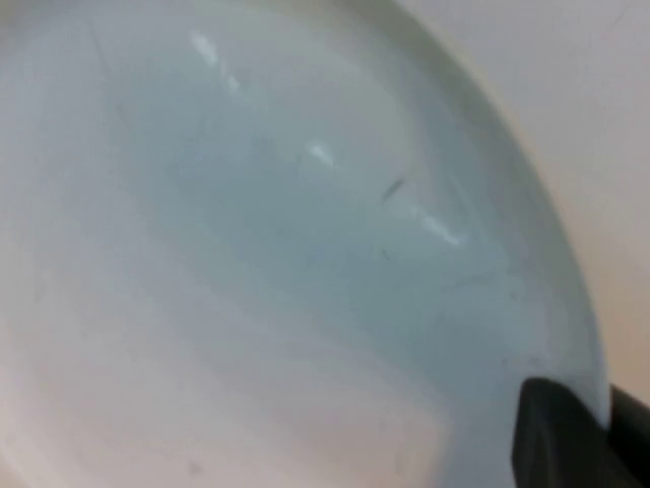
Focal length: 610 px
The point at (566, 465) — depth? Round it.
3 inches
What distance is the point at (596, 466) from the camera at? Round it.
3 inches
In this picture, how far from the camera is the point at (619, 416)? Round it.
4 inches
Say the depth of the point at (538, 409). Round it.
4 inches
